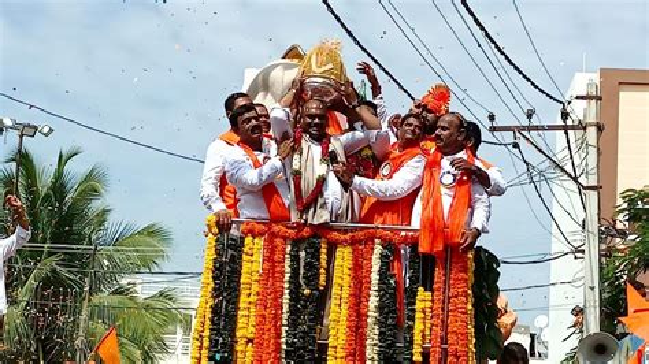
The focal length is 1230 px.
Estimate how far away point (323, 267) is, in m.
6.88
